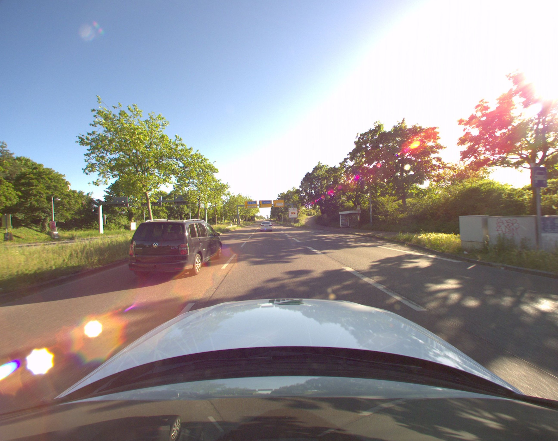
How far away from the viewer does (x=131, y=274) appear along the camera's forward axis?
471 cm

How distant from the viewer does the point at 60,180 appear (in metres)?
33.5

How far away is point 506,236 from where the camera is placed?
704cm

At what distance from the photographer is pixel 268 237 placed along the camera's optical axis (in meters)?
18.2

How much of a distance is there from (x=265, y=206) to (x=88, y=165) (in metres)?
44.1

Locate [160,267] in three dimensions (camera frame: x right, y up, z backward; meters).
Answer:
(-2.83, -1.10, -4.80)

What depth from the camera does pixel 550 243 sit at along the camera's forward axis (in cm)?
612

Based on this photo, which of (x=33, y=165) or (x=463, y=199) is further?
(x=33, y=165)

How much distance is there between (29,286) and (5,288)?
1.05 feet

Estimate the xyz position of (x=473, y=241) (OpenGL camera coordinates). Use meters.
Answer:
(7.28, -0.84, -7.97)

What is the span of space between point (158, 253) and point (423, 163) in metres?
21.9

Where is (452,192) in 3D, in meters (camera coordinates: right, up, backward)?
(13.61, 2.13, -16.74)

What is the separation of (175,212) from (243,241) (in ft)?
228

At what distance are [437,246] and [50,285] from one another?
1299 cm

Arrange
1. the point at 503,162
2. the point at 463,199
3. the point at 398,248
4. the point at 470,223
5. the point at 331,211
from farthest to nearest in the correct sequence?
the point at 331,211, the point at 463,199, the point at 503,162, the point at 398,248, the point at 470,223

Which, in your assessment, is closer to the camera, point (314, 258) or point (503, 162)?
point (314, 258)

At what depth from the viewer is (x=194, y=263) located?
19.6 feet

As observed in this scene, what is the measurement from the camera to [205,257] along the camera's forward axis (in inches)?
272

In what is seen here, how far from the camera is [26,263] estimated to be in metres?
5.28

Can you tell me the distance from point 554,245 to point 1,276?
14308mm

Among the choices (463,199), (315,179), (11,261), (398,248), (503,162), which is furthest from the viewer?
(315,179)

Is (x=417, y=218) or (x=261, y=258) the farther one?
(x=417, y=218)

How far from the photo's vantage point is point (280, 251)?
999 centimetres
